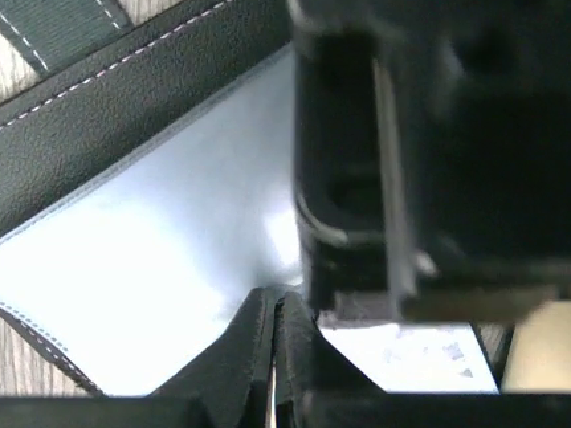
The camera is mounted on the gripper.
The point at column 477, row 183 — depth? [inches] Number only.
1.3
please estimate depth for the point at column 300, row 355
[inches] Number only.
3.7
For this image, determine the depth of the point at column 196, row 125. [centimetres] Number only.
12.4
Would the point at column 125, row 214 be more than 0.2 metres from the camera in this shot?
No.
